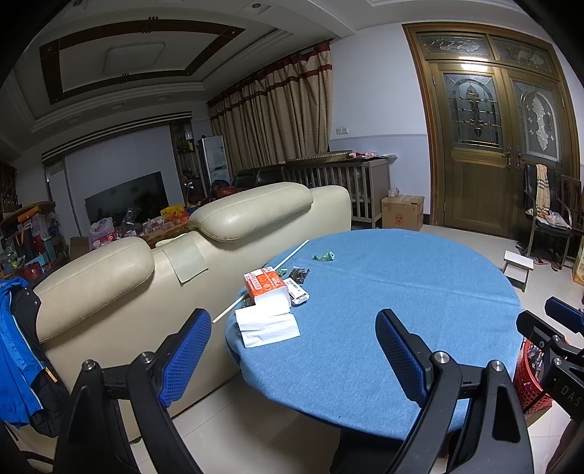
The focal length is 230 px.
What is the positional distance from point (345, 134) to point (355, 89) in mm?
673

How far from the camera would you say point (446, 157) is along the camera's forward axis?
6.531 feet

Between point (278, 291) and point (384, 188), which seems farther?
point (384, 188)

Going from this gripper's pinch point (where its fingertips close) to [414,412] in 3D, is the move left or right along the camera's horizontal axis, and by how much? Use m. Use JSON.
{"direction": "right", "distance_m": 0.197}

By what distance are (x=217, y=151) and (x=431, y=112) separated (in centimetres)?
400.8

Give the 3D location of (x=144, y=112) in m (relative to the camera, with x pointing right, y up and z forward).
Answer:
(-2.920, 2.752, 3.104)

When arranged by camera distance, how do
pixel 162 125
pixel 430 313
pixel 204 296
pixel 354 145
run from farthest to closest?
pixel 162 125, pixel 354 145, pixel 204 296, pixel 430 313

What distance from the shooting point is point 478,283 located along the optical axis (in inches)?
19.05

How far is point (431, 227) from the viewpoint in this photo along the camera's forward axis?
2.371 metres

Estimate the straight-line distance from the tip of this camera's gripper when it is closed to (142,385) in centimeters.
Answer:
9.2

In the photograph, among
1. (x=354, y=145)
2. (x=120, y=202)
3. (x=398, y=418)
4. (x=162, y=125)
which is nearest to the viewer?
(x=398, y=418)

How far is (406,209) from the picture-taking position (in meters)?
2.178

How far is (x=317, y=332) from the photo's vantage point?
0.476m

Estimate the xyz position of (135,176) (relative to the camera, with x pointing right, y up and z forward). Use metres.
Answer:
(-2.949, 1.411, 3.332)

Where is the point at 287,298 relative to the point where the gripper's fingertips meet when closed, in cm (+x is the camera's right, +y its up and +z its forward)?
(-1.1, -8.4, 42.0)

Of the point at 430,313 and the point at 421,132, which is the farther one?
the point at 421,132

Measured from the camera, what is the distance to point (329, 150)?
2971 mm

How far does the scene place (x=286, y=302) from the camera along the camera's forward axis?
21.25 inches

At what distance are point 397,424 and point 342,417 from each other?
0.092 metres

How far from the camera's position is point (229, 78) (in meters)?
3.236

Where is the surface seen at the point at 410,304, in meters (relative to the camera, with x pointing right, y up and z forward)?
(0.298, -0.135, 0.494)

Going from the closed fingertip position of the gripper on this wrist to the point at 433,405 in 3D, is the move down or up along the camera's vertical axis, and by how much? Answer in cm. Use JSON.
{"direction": "down", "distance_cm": 1.7}

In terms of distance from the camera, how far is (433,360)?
0.071 metres

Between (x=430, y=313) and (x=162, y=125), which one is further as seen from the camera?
(x=162, y=125)

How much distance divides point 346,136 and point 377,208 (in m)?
1.167

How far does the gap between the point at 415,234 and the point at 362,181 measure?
148.9cm

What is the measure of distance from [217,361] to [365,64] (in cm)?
334.8
